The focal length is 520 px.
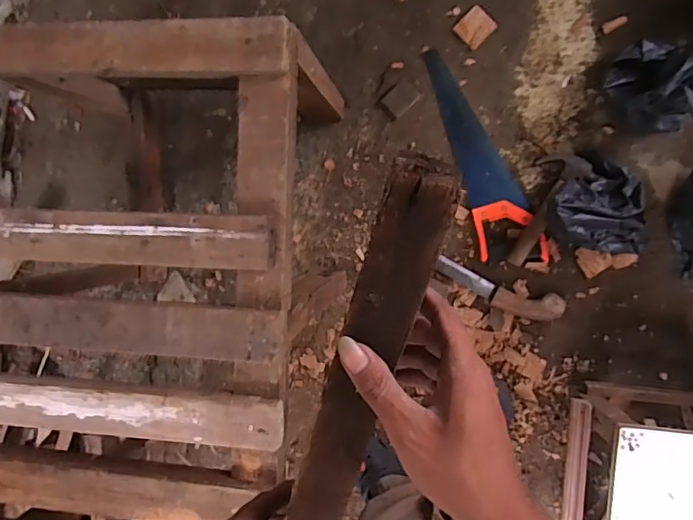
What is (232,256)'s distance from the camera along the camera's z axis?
1.923 feet

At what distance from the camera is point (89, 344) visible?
0.633 m

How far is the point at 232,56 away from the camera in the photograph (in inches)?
22.42

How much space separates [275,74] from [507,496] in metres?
0.474

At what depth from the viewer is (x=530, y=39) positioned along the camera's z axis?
91.3 centimetres

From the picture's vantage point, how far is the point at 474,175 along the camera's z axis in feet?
3.061

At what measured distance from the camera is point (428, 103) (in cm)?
95.0

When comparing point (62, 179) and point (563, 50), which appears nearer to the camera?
point (563, 50)

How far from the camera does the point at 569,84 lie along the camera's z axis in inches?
36.24

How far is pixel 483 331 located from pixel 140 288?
70.1 centimetres

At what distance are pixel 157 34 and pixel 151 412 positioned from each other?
0.433 meters

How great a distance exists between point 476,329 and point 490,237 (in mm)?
175

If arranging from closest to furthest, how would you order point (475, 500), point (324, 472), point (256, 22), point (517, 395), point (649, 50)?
point (475, 500), point (324, 472), point (256, 22), point (649, 50), point (517, 395)

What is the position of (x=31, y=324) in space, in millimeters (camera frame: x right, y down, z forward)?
(-380, 78, 641)

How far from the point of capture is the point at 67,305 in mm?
635

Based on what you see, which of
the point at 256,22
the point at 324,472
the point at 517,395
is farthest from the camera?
the point at 517,395

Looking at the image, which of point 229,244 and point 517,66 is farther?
point 517,66

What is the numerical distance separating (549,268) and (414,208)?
2.472 ft

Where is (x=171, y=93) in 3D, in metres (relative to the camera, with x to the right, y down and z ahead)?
(-0.340, -0.325, 1.020)

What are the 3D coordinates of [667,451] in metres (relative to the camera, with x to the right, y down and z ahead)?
(0.475, 0.282, 0.749)

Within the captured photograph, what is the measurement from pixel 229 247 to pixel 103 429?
0.274 meters

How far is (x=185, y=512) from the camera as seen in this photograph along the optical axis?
62.2 centimetres

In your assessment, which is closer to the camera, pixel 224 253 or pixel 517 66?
pixel 224 253
